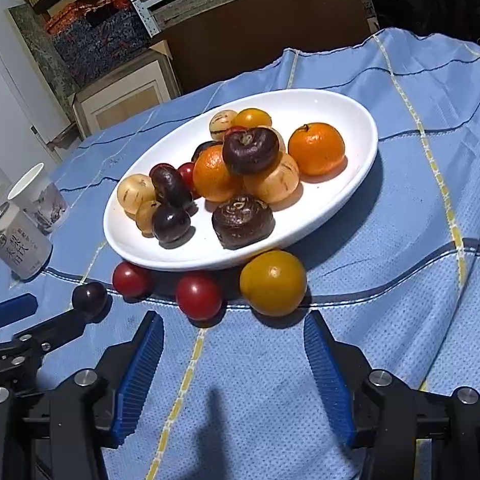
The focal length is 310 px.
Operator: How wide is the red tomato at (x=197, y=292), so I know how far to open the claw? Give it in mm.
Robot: 28 millimeters
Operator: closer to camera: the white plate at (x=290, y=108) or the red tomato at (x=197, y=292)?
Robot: the red tomato
